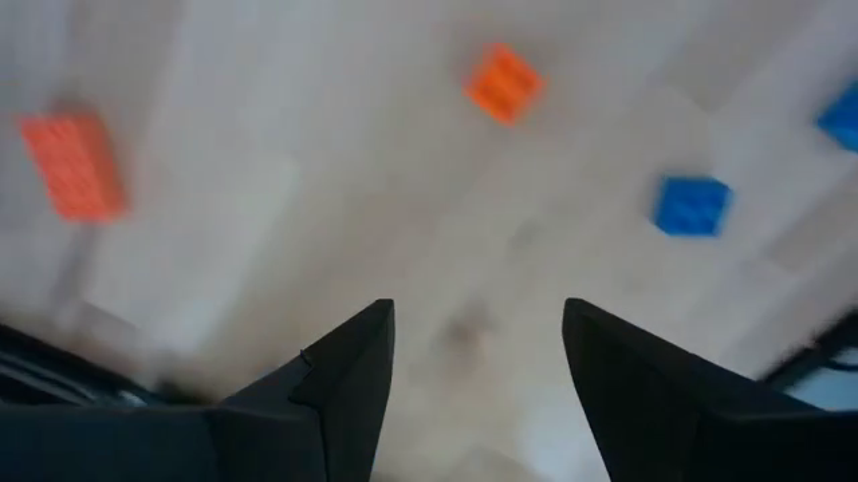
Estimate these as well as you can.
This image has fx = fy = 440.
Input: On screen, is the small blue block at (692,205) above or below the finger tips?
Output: above
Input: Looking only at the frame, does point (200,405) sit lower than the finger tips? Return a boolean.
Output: true
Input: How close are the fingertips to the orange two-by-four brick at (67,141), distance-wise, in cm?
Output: 27.5 cm
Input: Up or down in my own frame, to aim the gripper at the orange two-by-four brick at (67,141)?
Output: up
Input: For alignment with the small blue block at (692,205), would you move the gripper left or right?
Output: right
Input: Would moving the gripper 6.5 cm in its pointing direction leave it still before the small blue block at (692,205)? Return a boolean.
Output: true
